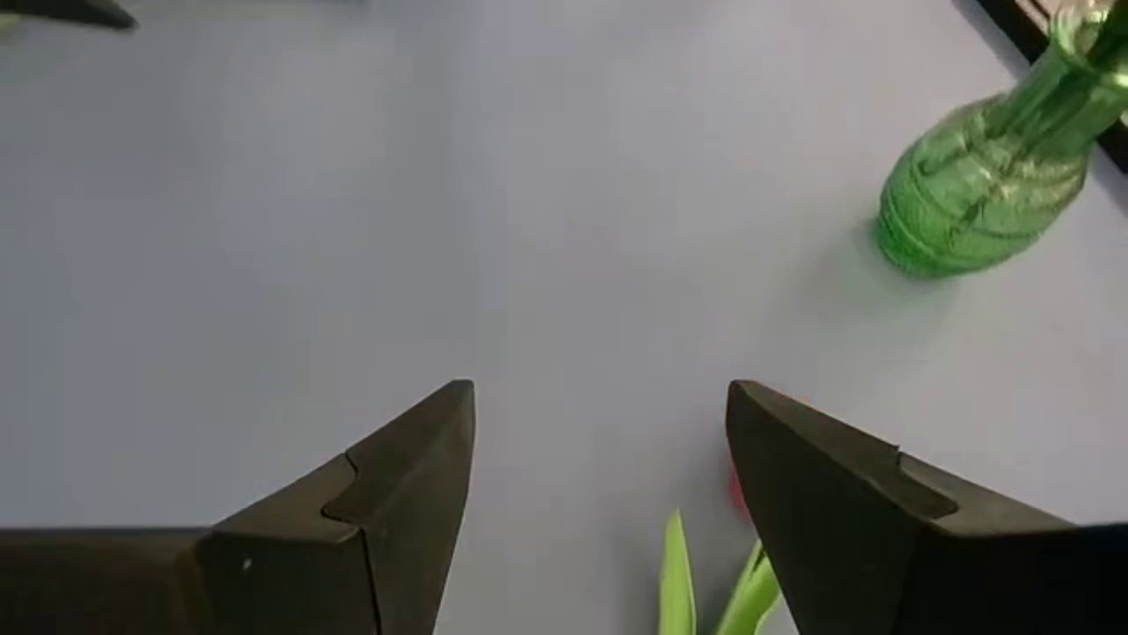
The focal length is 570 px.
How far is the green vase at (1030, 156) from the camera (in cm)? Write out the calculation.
True size ≈ 5.9 cm
Endpoints: (979, 100), (1072, 201)
Size in the image = √((1072 − 979)² + (201 − 100)²) = 137 px
Distance from the camera = focal length × true size / size in the image = 570 × 5.9 / 137 = 24.5 cm
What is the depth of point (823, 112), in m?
0.362
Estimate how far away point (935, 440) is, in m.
0.275
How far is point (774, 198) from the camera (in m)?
0.335
